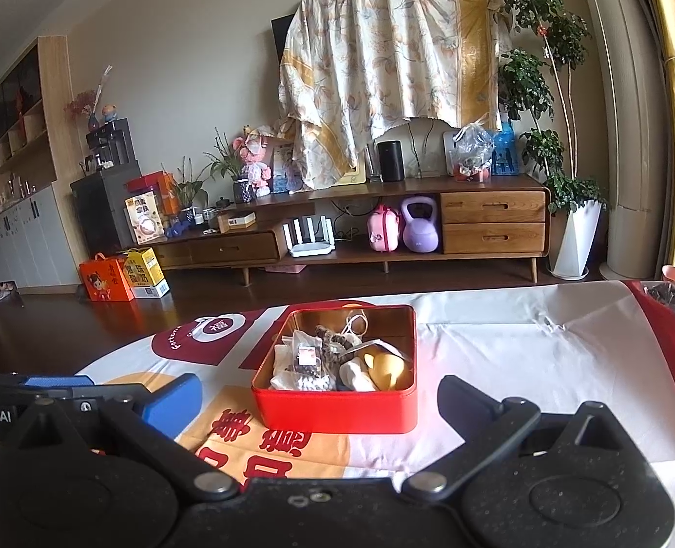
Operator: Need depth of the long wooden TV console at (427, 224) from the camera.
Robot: Estimated at 1626 millimeters.
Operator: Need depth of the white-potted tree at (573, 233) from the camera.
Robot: Estimated at 1413 millimeters.
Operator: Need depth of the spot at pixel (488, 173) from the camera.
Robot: Estimated at 1548 millimeters.
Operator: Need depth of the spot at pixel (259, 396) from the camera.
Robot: Estimated at 367 millimeters.
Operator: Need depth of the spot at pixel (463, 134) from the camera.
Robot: Estimated at 1524 millimeters.
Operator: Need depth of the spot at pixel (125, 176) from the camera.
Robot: Estimated at 2120 millimeters.
